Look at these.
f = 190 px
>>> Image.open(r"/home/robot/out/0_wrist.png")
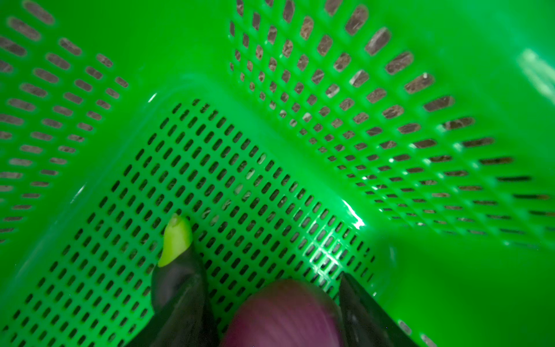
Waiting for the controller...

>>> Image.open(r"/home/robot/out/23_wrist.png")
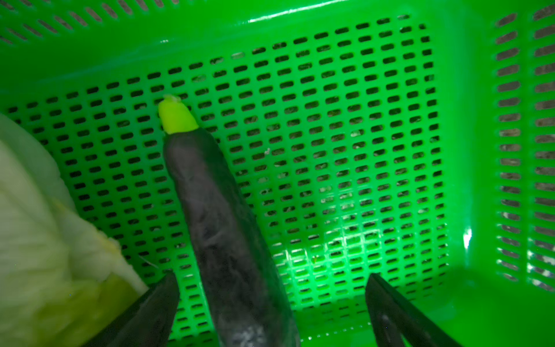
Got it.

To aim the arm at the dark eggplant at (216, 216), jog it 24 millimetres left and 31 millimetres up.
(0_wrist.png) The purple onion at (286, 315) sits 14 millimetres from the gripper's fingertips.
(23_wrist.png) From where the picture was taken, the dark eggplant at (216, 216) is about 89 millimetres away.
